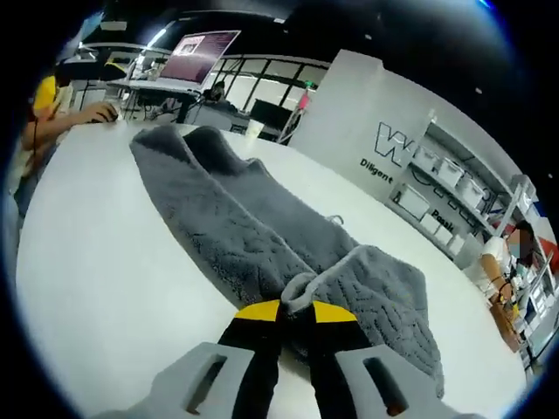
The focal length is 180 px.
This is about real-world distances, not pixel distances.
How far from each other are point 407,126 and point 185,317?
2939 mm

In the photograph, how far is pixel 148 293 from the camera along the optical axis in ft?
0.298

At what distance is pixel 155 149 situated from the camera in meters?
0.237

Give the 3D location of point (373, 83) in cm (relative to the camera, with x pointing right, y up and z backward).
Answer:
(126.2, 203.9, -202.9)

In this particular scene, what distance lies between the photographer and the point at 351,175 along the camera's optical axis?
2603mm

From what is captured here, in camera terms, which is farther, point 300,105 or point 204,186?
point 300,105

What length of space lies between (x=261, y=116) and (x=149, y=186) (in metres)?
3.827

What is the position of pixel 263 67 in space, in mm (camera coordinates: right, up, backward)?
(-662, 3789, -3473)

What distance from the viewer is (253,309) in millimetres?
90

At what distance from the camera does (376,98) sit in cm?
212.0

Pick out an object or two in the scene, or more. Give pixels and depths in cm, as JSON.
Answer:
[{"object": "towel", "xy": [236, 217], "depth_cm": 19.6}]

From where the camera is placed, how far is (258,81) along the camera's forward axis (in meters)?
3.627

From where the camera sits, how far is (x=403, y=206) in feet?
6.407

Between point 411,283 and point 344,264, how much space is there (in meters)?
0.140

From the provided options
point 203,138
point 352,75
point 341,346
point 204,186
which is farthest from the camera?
point 352,75

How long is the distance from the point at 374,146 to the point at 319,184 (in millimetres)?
2301

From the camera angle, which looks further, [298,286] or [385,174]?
[385,174]

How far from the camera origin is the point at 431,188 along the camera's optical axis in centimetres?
201.0
